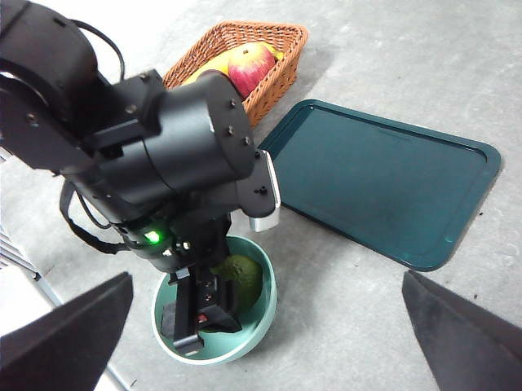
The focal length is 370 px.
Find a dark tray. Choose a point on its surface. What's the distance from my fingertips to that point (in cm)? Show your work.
Where the fingertips would meet: at (270, 282), depth ≈ 12.3 cm
Dark tray: at (400, 187), depth ≈ 40.0 cm
Forward = object depth - fingertip depth = 40.0 - 12.3 = 27.7 cm
Right of the fingertips ≈ 14.3 cm
Down from the fingertips ≈ -3.7 cm
Straight-line distance = √(forward² + right² + down²) = √(27.7² + 14.3² + (-3.7)²) = 31.4 cm
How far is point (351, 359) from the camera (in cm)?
32.0
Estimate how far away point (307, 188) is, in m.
0.438
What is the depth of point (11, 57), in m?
0.161
